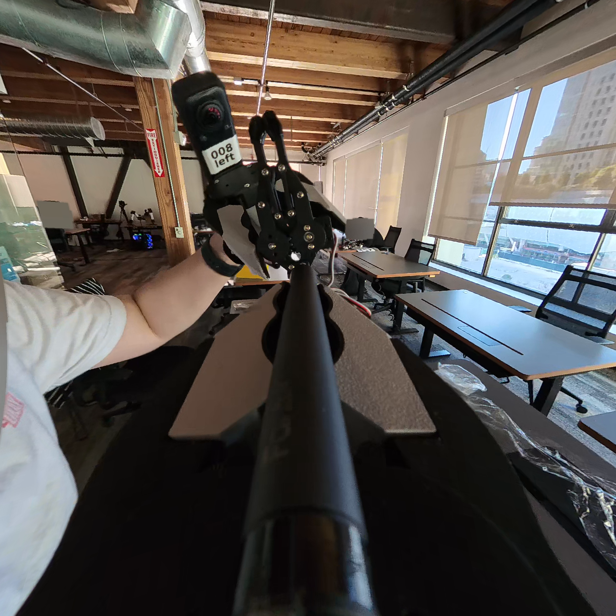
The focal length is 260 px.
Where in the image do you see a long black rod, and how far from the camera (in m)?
[306,400], 0.051 m

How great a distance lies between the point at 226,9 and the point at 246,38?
1.012 m

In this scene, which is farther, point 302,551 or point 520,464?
point 520,464

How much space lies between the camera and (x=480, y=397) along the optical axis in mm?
573

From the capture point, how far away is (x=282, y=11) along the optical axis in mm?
2441

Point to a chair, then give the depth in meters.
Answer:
[580,300], 1.971 meters

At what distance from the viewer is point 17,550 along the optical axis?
21.2 cm

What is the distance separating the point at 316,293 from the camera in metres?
0.118

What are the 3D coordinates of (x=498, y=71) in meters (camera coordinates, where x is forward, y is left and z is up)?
(3.245, -2.395, 2.971)

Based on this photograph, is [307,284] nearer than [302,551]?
No

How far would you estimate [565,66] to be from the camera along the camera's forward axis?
2648 millimetres

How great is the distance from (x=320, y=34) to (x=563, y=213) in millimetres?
3739

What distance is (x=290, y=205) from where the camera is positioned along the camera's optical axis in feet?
0.619

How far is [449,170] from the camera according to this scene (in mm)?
4317

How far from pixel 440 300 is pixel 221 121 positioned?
2.326 meters

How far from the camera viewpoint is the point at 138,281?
4.895 metres

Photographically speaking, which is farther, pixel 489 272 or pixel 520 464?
pixel 489 272

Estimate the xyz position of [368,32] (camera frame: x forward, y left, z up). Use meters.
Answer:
(2.730, -0.642, 2.912)

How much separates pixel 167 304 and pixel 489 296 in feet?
14.206
